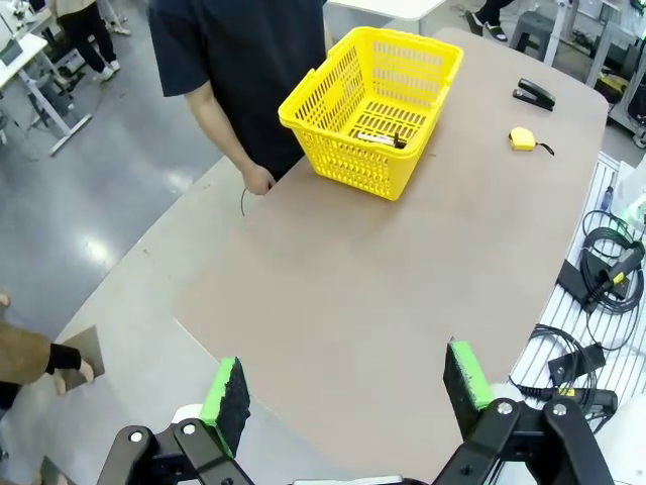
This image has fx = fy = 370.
Looking through the camera, the basket at (337, 143) is about 61 centimeters away.
Looking through the camera, the surface at (89, 260) is about 191 centimeters away.
Looking through the camera, the surface at (243, 287) is about 68 centimeters away.
Looking through the camera, the surface at (268, 173) is about 101 centimeters away.
Looking through the camera, the surface at (341, 296) is about 65 centimeters away.
